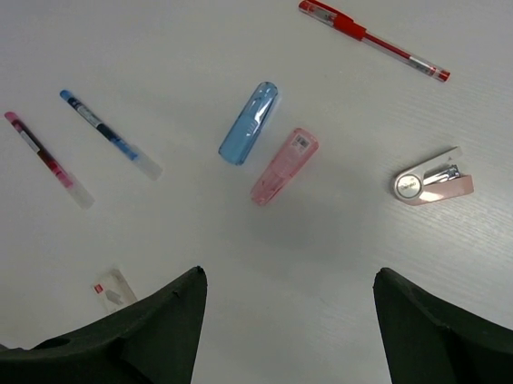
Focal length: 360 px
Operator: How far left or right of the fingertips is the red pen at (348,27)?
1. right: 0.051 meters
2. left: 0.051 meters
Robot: 1
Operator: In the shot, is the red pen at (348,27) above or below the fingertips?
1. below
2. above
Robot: 2
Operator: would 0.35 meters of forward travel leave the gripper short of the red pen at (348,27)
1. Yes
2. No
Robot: 2
